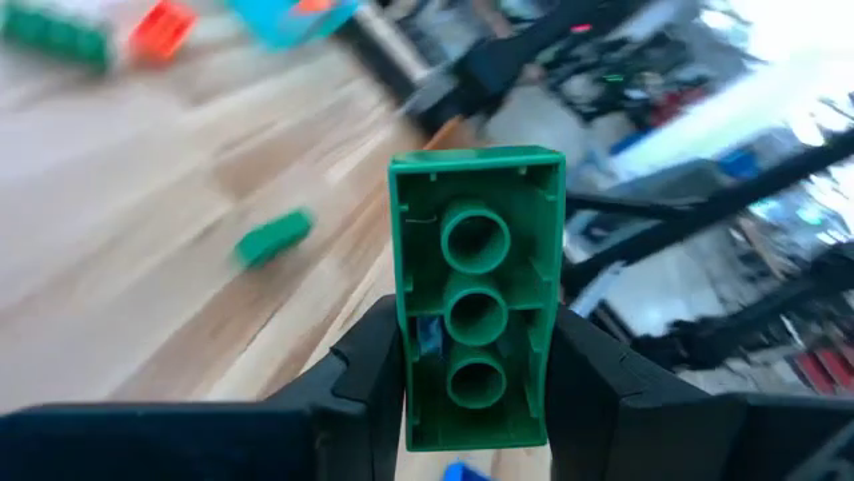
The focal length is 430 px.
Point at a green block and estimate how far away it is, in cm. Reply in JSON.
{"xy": [478, 199], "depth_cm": 8.5}
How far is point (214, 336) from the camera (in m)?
0.314
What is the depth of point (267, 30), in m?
0.509
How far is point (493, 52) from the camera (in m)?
0.649
